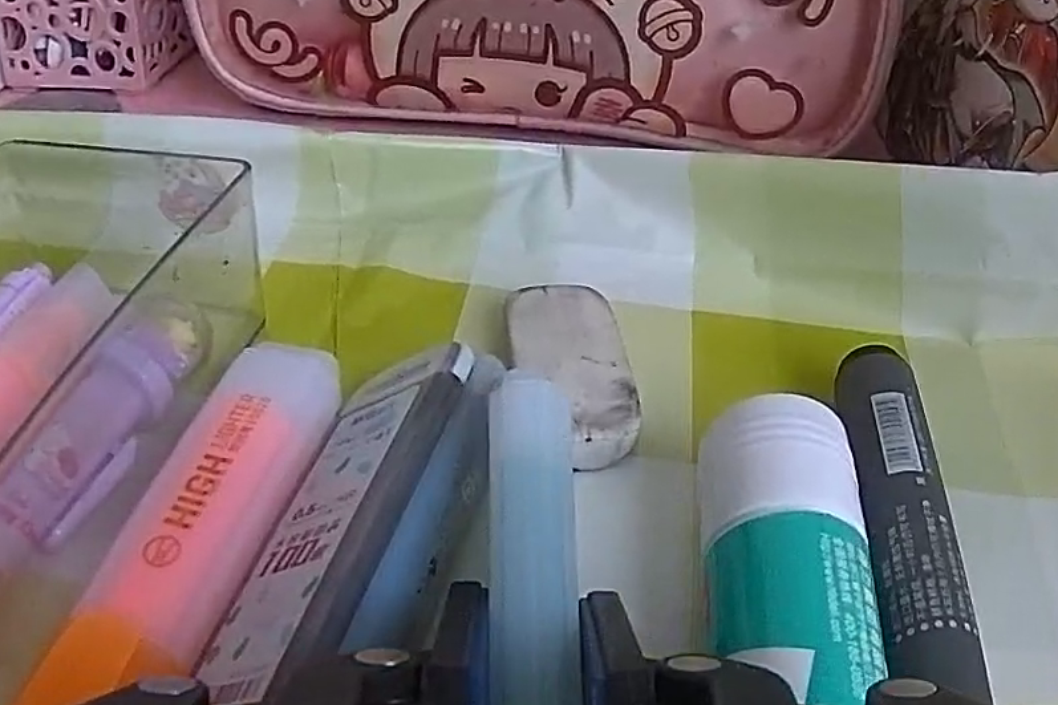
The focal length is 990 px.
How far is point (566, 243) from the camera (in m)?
0.26
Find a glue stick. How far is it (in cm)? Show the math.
Position in the image: (791, 526)
Edges: (701, 560), (867, 545)
Size in the image = √((867 - 701)² + (560 - 545)²) = 167 px
Real size ≈ 2.8 cm
Depth = focal length · real size / size in the image = 990 · 2.8 / 167 = 16.6 cm
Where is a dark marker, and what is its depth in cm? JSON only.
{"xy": [911, 513], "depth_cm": 17.3}
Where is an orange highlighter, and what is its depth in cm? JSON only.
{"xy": [201, 499], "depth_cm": 17.4}
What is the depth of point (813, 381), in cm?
22.7
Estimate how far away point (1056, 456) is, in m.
0.21
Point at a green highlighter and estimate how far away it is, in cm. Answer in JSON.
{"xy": [532, 526], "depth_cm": 14.6}
